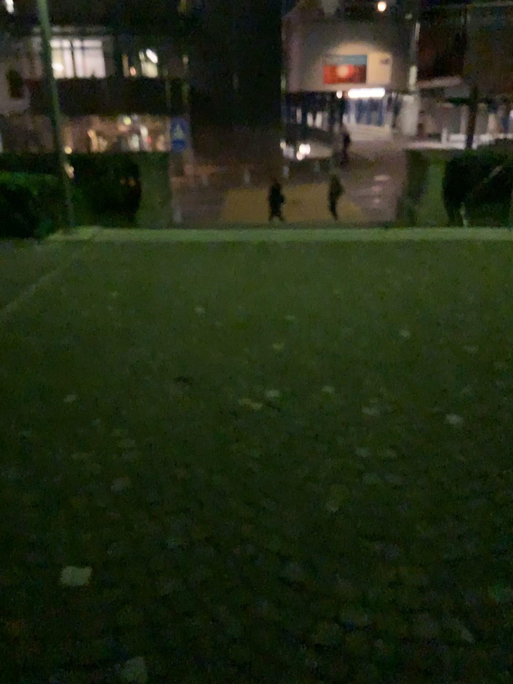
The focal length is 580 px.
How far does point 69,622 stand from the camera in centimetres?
181

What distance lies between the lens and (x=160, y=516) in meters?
2.30

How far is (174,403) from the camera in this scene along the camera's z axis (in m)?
3.20

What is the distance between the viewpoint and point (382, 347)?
12.9 feet

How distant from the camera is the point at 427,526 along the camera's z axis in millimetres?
2230

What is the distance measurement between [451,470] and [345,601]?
3.10 ft

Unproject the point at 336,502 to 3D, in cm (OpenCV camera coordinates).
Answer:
(33, 69, 237)

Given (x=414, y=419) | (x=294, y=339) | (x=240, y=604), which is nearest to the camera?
(x=240, y=604)

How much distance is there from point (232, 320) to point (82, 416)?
1.71 m

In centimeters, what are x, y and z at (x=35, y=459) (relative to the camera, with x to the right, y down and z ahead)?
(-102, 58, 267)

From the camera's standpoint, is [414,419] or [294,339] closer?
[414,419]

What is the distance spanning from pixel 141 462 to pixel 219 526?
1.94 feet

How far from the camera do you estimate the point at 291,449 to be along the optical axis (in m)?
2.76

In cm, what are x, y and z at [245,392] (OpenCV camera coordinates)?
(-6, 33, 333)

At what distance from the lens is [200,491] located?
2449mm

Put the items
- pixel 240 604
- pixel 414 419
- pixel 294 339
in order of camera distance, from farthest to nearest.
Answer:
pixel 294 339 > pixel 414 419 > pixel 240 604

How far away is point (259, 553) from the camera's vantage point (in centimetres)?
210

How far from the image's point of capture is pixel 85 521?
227cm

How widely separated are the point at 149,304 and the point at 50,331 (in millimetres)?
900

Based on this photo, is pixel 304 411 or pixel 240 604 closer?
pixel 240 604

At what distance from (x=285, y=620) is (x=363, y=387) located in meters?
1.75

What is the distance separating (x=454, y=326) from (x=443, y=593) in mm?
2689
